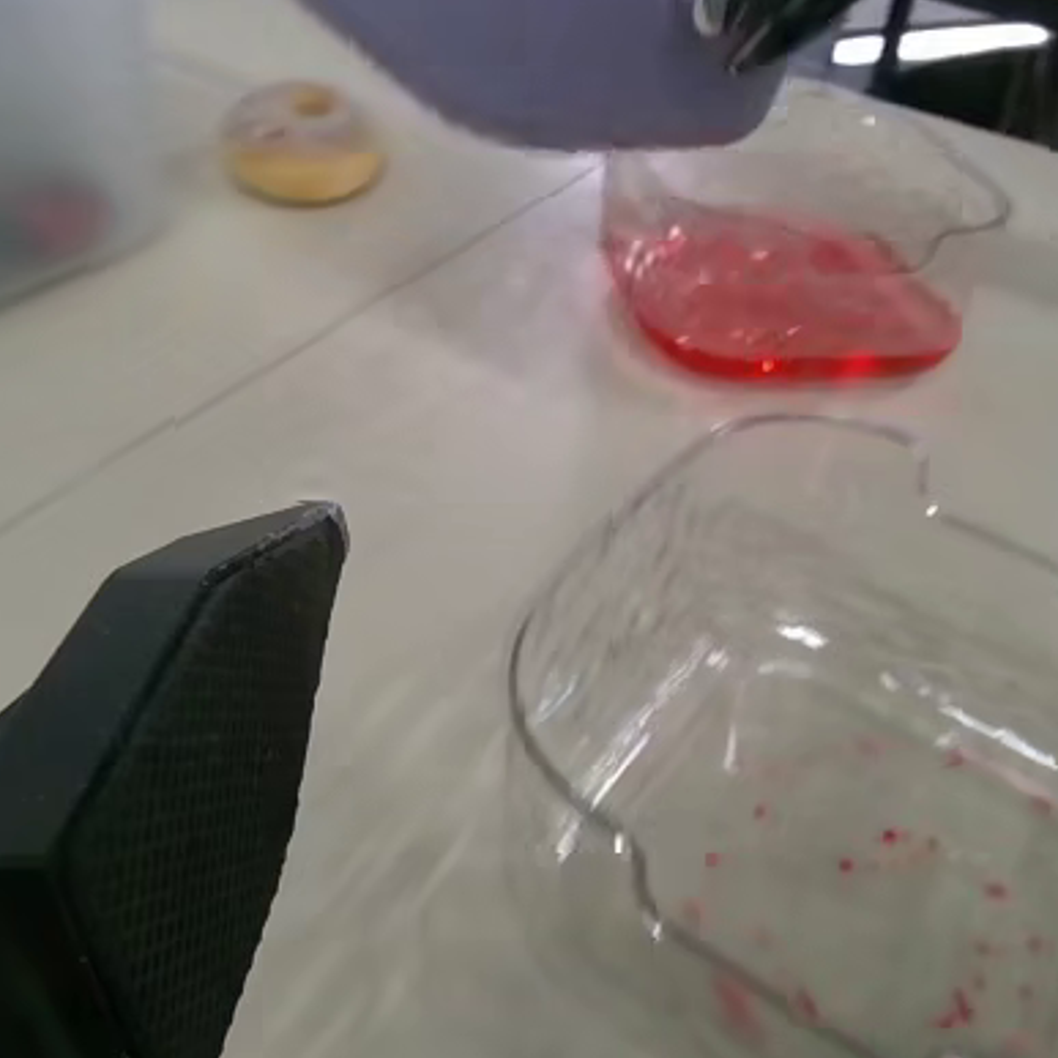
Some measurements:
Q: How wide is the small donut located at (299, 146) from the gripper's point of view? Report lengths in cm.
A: 7.1 cm
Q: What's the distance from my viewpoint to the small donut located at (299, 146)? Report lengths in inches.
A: 19.6 in
